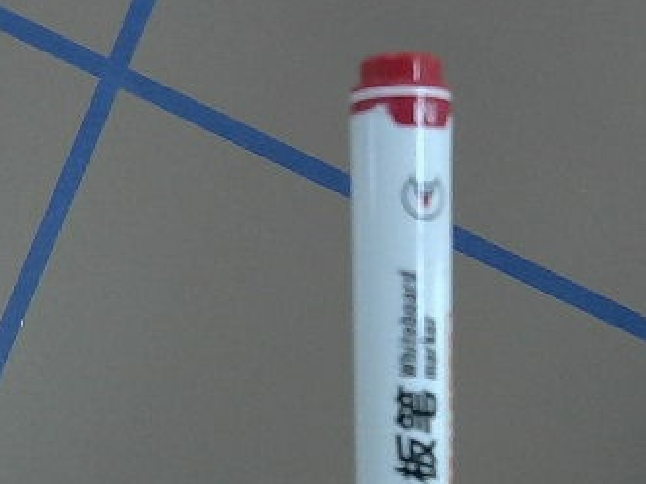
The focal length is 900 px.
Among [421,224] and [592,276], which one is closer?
[421,224]

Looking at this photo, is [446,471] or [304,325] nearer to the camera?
[446,471]

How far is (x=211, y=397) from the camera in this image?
1.432 ft

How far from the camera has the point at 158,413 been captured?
1.445 feet

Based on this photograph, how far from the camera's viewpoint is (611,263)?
0.408 m

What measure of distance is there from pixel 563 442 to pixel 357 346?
12.35 inches

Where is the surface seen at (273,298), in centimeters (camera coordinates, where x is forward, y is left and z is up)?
(42.9, 2.4, -2.7)

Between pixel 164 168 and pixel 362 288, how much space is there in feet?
1.025

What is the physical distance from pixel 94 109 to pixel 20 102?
0.036 m

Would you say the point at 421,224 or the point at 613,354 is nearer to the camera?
the point at 421,224

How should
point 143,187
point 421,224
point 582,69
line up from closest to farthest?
1. point 421,224
2. point 582,69
3. point 143,187

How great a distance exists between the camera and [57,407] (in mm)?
447

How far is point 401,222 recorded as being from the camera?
0.421 feet

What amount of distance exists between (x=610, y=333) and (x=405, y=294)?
309 mm

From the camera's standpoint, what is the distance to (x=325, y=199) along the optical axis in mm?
422

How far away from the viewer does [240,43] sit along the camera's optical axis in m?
0.421

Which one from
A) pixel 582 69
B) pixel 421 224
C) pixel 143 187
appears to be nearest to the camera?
pixel 421 224

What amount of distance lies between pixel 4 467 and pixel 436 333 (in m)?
0.383

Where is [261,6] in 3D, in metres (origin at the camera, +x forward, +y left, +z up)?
(0.419, 0.028, 0.106)

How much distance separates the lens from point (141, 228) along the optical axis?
434 millimetres

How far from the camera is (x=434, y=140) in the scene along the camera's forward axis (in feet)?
0.425

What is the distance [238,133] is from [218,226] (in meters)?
0.045

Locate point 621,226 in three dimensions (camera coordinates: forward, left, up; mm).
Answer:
(406, -135, 7)
